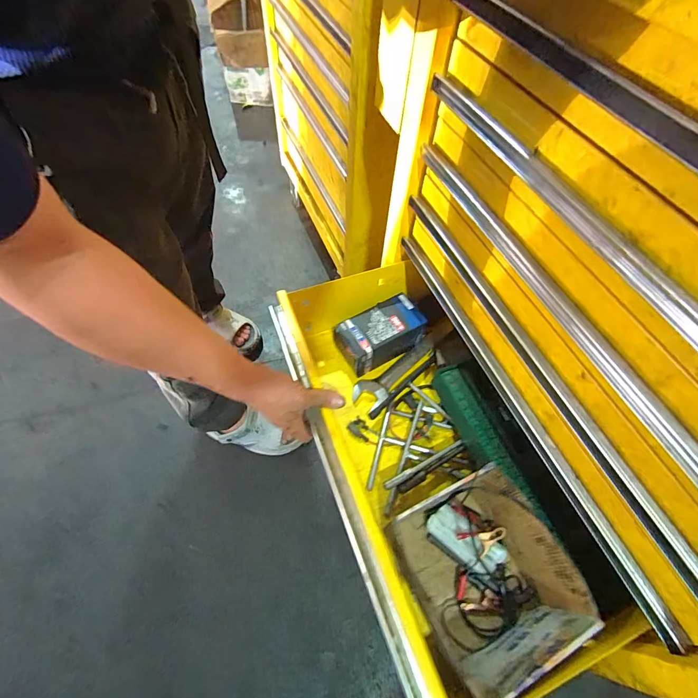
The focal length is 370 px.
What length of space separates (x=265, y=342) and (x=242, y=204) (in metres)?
0.715

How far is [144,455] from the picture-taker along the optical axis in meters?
1.010

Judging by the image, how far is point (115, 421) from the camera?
3.476 feet

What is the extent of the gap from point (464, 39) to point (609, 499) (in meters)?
0.507

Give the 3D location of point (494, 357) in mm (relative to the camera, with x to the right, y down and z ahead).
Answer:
(200, 11, 507)

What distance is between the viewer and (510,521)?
1.673 feet

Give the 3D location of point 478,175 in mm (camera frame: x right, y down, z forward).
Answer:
(152, -204, 433)

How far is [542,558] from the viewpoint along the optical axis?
472 mm

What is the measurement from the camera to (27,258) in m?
0.258

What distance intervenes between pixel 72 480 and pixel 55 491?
41 millimetres

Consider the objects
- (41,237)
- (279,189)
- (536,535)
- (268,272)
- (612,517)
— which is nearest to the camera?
(41,237)

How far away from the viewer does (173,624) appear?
796 millimetres

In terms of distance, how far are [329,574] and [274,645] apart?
172 millimetres

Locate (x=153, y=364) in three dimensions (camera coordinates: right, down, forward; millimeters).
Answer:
(-197, 16, 372)

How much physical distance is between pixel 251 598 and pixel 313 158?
116.1 centimetres

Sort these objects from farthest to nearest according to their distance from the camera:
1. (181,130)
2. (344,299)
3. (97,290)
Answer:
(344,299) → (181,130) → (97,290)

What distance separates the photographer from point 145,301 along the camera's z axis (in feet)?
1.156

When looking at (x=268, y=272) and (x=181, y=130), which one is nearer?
(x=181, y=130)

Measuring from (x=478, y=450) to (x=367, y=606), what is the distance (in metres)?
0.514

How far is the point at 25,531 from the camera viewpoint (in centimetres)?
88.5

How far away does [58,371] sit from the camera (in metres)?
1.109

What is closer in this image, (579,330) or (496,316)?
(579,330)

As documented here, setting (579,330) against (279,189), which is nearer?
(579,330)
